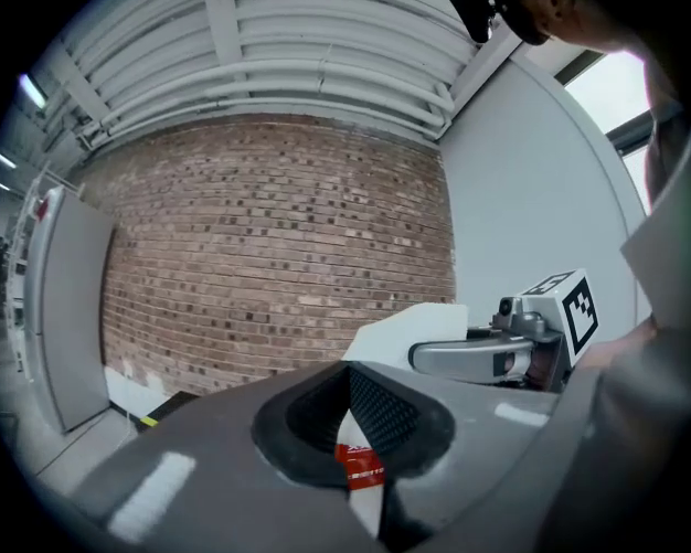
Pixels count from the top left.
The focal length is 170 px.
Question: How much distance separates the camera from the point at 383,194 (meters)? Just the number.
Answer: 1.084

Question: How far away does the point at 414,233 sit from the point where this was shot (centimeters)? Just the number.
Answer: 108.9

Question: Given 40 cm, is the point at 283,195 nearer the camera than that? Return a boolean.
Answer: false

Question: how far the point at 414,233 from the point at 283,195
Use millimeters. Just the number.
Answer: 896

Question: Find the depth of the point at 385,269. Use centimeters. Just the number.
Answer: 100.7

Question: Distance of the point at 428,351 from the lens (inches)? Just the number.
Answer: 4.9

